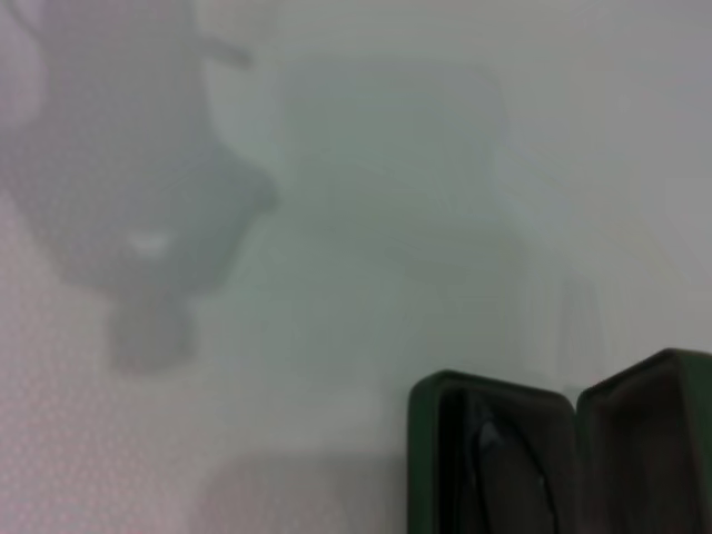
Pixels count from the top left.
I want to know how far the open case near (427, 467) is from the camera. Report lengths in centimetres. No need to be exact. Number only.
20

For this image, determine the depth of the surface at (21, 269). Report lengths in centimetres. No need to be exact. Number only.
18

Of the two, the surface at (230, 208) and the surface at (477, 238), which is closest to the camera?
surface at (230, 208)

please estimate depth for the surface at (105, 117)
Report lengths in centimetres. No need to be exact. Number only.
21

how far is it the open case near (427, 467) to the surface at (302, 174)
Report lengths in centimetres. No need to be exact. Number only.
11

